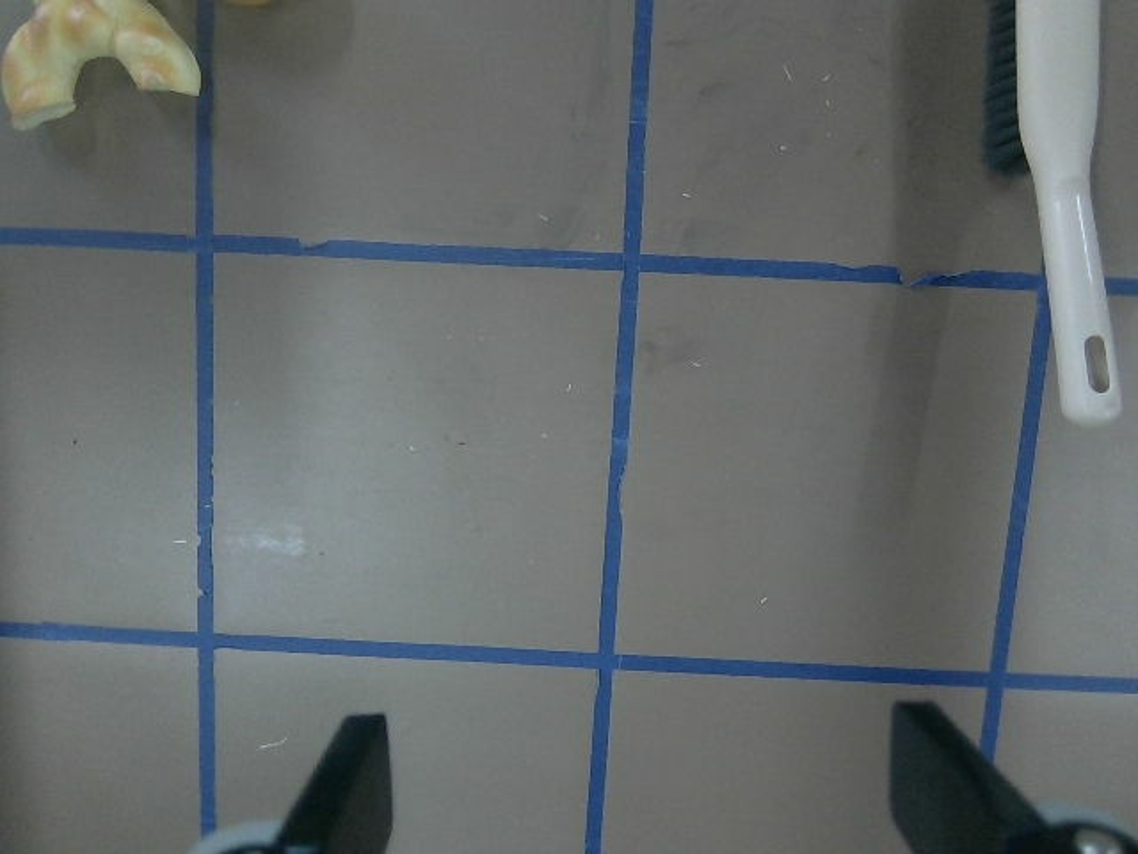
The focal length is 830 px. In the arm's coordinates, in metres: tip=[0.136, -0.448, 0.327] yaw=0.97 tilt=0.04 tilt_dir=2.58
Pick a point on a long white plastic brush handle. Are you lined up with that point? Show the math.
Long white plastic brush handle: pixel (1057, 31)
Where the gripper would land: (599, 493)
Error right in the image ≈ 0.226 m
Error up in the image ≈ 0.230 m
Image right, in the arm's axes = (cos(yaw), sin(yaw)) = (cos(0.97), sin(0.97)) = (0.565, 0.825)
Image up, in the arm's axes = (-sin(yaw), cos(yaw)) = (-0.825, 0.565)
Move = error right · image right + error up · image up = 0.226 · (0.565, 0.825) + 0.230 · (-0.825, 0.565) = (-0.062, 0.316) m
Goal = tip + move = (0.136, -0.448) + (-0.062, 0.316) = (0.074, -0.132) m
Distance to move = √((-0.062)² + 0.316²) = 0.322 m
Lined up (within 0.02 m)? 0.322 ≥ 0.02, so no
